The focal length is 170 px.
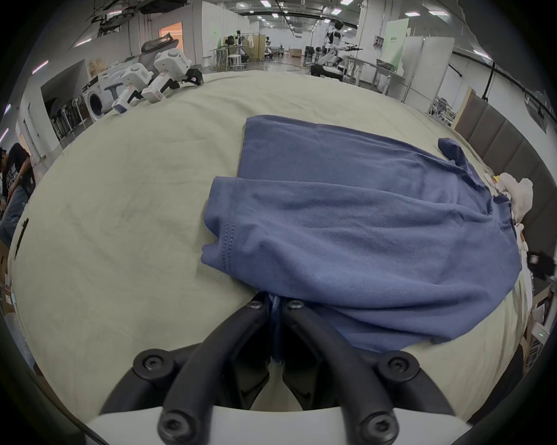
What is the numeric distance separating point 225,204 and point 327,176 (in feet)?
0.323

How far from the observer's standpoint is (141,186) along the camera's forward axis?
141mm

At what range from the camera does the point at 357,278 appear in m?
0.096

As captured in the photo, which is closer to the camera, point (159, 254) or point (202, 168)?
point (159, 254)

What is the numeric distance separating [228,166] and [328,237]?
4.56 inches

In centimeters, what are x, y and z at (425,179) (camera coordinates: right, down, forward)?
(20.9, -6.1, 17.8)

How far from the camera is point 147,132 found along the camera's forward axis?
217 mm

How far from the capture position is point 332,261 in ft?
0.344

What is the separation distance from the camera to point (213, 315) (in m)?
0.087

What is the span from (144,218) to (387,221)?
0.691ft

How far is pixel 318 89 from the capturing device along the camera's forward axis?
405mm

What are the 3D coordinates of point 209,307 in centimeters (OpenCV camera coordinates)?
(-4.1, 5.1, 9.0)

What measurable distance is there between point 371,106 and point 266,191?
48.9 cm

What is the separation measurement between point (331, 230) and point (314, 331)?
7.4 cm

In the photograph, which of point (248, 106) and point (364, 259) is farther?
point (248, 106)

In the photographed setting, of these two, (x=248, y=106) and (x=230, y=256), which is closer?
(x=230, y=256)

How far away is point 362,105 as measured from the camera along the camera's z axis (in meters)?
0.364

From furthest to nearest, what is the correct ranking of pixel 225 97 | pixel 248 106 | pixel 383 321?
1. pixel 225 97
2. pixel 248 106
3. pixel 383 321

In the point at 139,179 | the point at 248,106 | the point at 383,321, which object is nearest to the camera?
the point at 383,321

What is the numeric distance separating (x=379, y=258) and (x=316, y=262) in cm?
5.3

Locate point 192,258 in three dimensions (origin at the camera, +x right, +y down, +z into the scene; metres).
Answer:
(-0.059, 0.025, 0.106)

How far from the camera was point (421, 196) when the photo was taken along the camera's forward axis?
0.517ft

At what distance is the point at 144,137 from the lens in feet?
0.677
